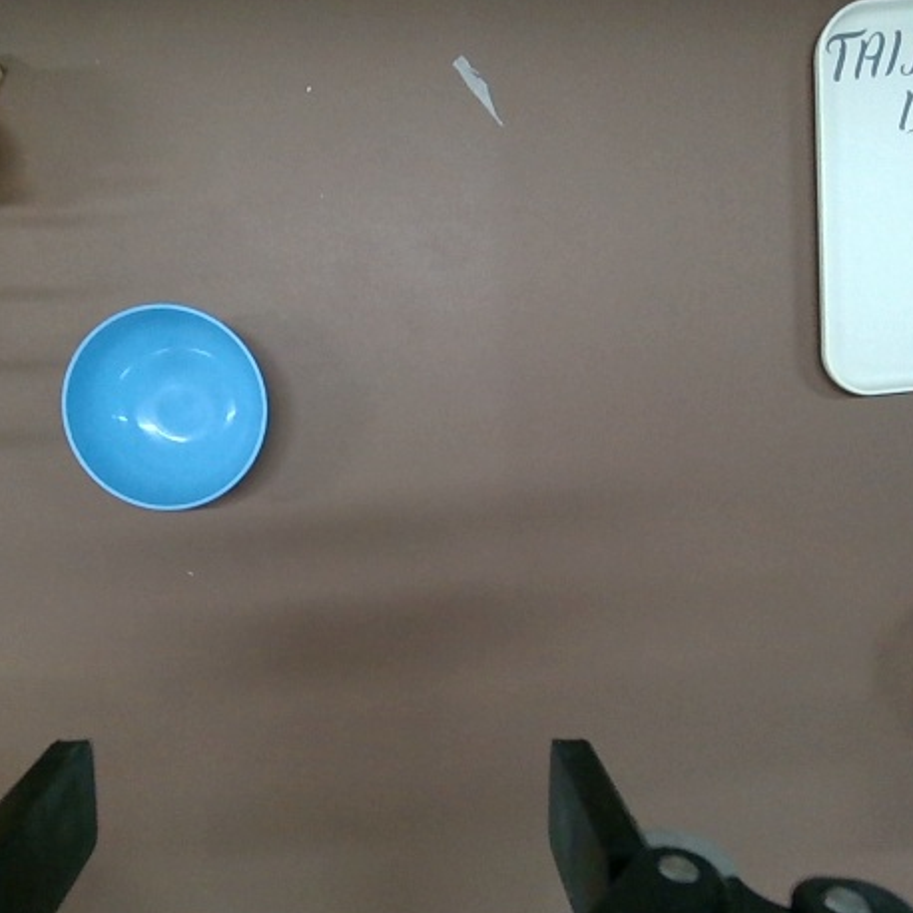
Does the blue bowl measure less than 300 mm from side to side?
=> yes
